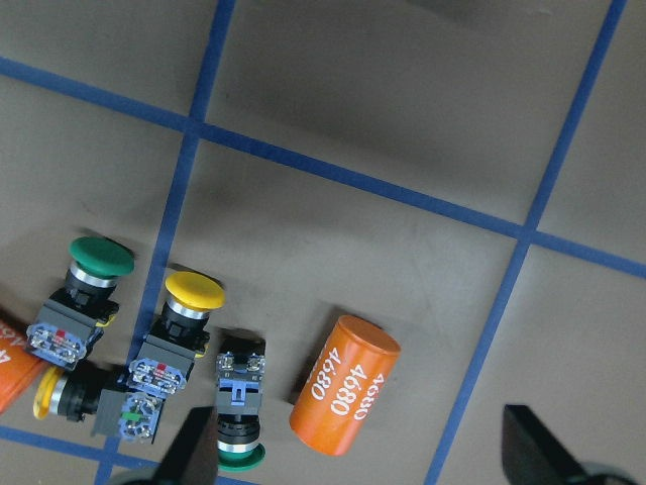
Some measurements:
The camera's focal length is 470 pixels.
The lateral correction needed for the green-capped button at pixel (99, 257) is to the left.
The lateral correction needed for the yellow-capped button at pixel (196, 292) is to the left.
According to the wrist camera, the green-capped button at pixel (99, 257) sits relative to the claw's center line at 4 cm up.
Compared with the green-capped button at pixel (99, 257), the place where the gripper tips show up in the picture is lower.
